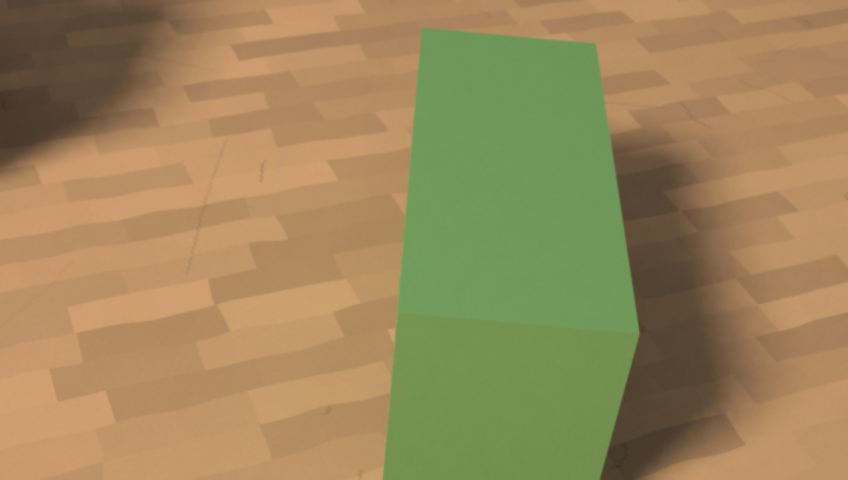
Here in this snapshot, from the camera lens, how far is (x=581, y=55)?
10.88 inches

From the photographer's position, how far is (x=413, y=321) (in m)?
0.203

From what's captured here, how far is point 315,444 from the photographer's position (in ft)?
0.811

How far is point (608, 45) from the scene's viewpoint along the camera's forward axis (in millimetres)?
390

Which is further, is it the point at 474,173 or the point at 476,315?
the point at 474,173

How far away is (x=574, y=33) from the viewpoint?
0.394m

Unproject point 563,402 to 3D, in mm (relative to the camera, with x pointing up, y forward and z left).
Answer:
(-30, 215, -26)

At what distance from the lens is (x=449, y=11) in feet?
1.309

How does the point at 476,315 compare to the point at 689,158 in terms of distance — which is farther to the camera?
the point at 689,158

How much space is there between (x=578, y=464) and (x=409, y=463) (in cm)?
3.3

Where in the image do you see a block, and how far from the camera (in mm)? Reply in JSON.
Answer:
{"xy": [509, 267], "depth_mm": 214}

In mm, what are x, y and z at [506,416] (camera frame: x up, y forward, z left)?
(-33, 218, -15)

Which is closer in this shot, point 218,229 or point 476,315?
point 476,315

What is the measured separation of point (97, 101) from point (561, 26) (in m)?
0.156

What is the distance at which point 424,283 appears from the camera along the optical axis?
209 mm

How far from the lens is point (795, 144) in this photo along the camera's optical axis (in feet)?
1.156

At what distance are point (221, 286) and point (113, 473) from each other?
0.060 m

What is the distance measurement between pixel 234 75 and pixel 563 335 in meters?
0.186
